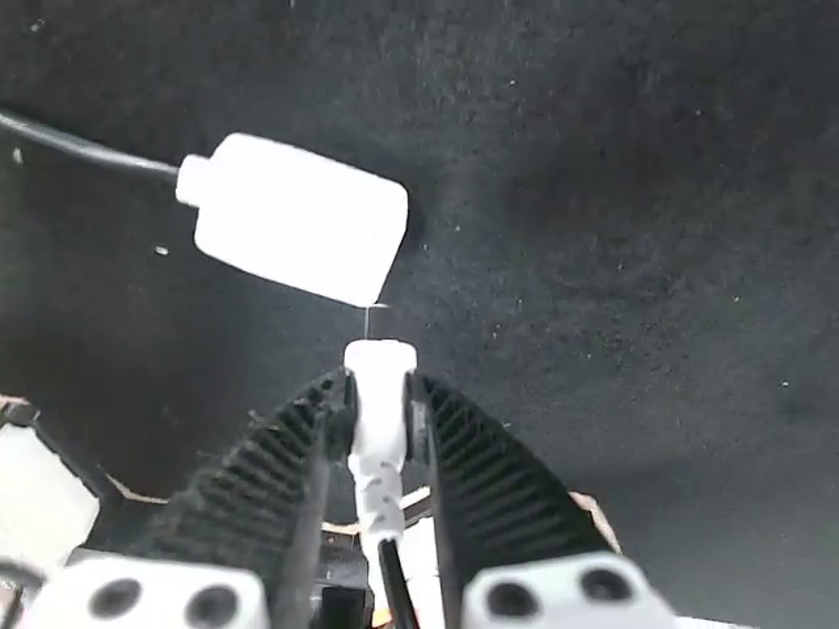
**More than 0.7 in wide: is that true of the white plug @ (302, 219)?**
yes

